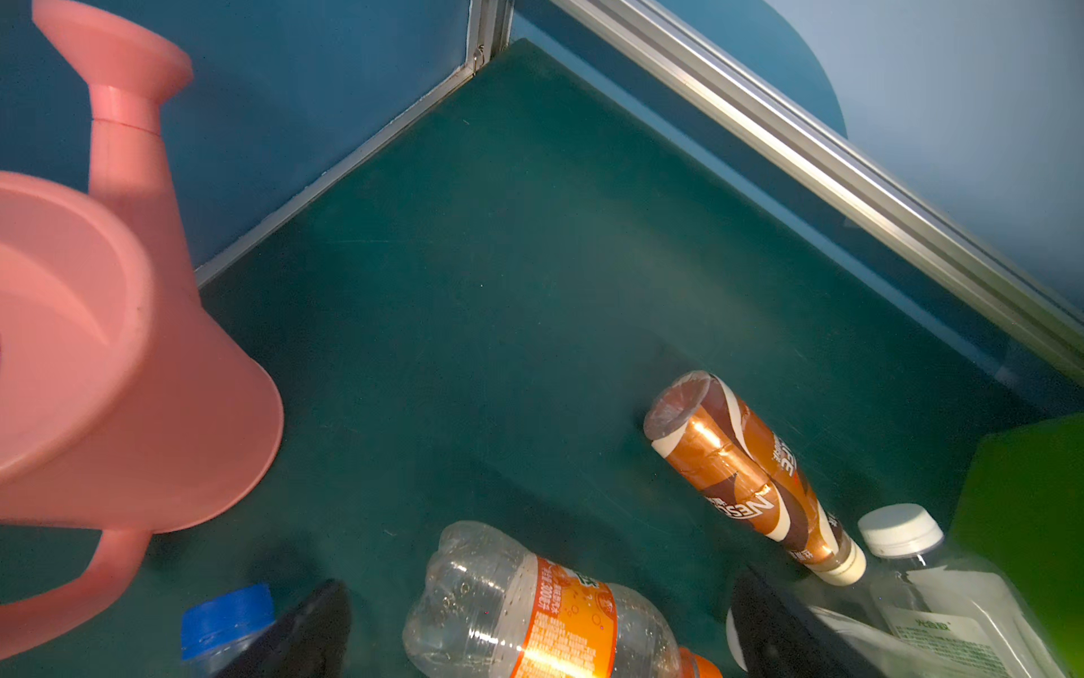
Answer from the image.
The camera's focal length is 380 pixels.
> Depth check: which is nearer the camera, the pink watering can or the blue cap? Return JSON.
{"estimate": "pink watering can"}
> Hey, how wide's the blue cap, in millimeters? Return JSON.
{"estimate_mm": 17}
> how far apart the pink watering can @ column 141, row 411 and the blue cap @ column 239, row 613
Report lengths in millimeters. Return JSON.
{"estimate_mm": 91}
